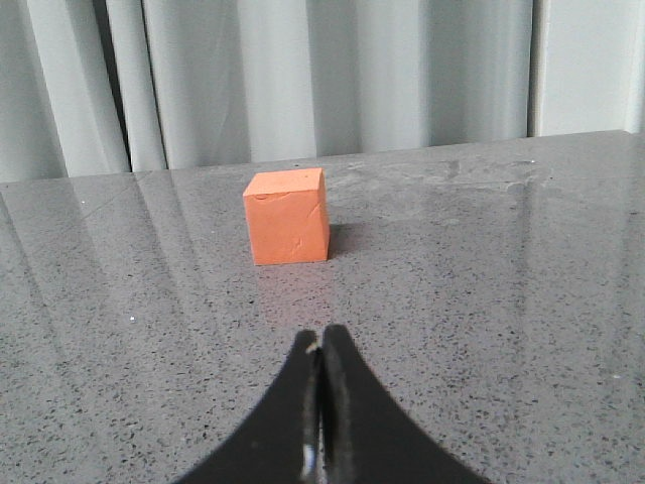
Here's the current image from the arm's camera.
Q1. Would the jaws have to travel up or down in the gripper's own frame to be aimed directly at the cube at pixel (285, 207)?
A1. down

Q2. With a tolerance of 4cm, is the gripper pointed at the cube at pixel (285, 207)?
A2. no

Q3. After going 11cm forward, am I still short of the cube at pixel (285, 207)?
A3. yes

